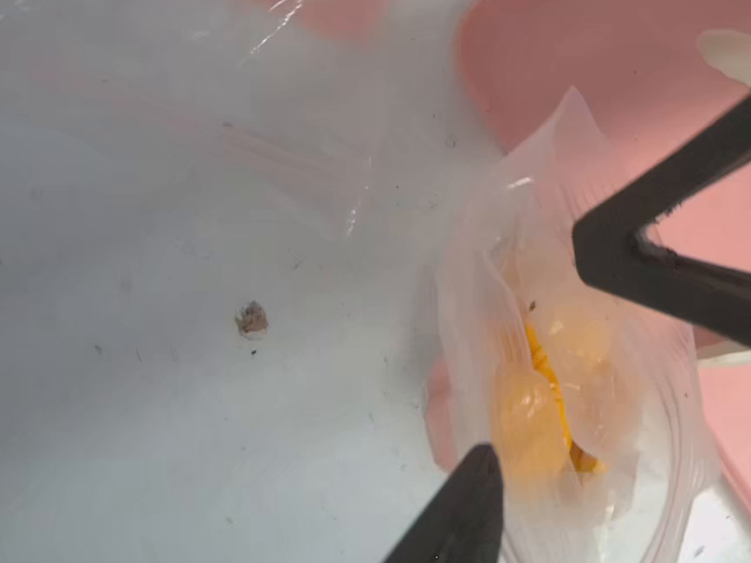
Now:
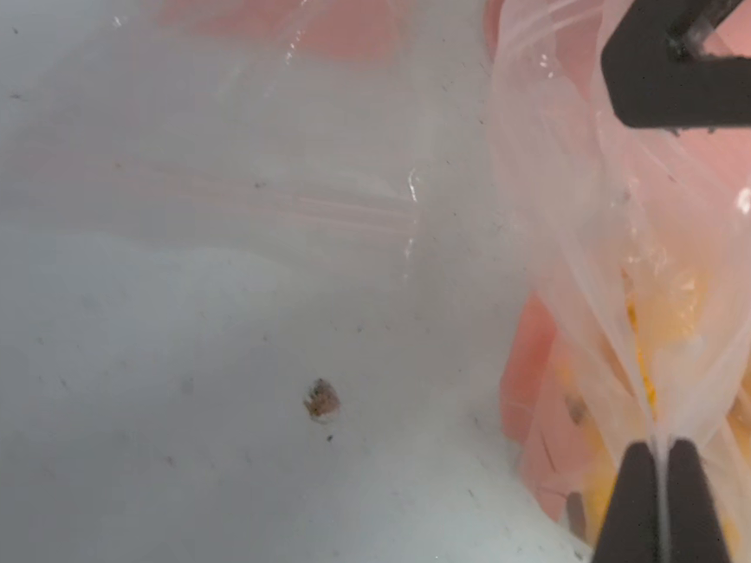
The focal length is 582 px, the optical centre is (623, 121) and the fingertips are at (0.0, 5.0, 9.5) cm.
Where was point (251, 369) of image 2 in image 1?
[189, 280]
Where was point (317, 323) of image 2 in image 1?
[257, 251]
